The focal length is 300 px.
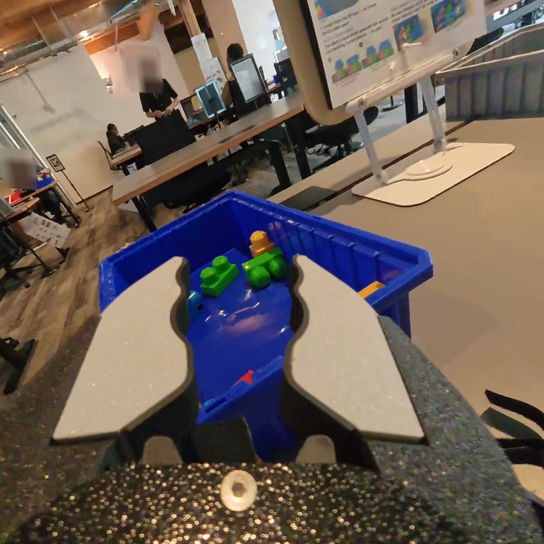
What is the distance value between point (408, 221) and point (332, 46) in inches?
11.25

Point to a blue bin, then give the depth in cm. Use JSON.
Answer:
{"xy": [388, 257], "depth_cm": 27.6}

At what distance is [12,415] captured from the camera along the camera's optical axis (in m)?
0.059

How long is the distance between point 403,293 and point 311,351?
0.170m

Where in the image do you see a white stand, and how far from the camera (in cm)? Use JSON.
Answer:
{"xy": [427, 176], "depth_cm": 56.3}

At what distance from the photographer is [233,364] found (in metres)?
0.347

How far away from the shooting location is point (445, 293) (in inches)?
13.58

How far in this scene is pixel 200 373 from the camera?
13.78 inches

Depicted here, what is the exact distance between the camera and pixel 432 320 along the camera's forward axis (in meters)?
0.320

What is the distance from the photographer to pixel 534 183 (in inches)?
18.16

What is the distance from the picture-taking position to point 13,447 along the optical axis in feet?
0.172

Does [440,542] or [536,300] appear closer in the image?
[440,542]

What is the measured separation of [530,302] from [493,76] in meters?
0.592

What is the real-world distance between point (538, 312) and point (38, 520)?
1.215 ft

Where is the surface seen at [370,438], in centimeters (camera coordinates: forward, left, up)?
(6.2, -2.0, -3.4)

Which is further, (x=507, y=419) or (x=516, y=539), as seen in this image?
(x=507, y=419)

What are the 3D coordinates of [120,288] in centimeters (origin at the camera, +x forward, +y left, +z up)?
(44.4, 23.7, -2.7)

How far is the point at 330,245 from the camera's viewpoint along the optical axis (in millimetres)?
338

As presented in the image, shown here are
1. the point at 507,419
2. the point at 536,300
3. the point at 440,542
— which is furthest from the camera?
the point at 536,300
